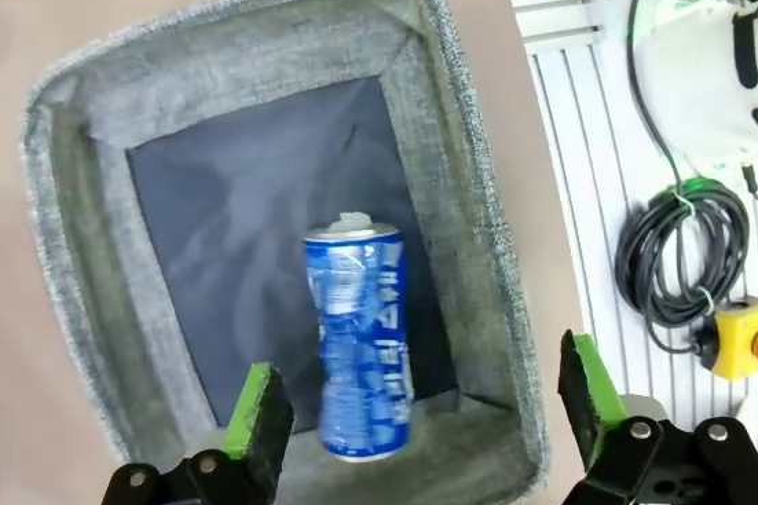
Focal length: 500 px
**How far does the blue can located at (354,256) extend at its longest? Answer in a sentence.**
I'd guess 13.6 cm.

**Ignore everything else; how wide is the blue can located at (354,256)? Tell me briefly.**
Approximately 4.5 cm.

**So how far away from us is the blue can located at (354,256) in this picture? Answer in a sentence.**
It's roughly 24.5 cm from the lens.

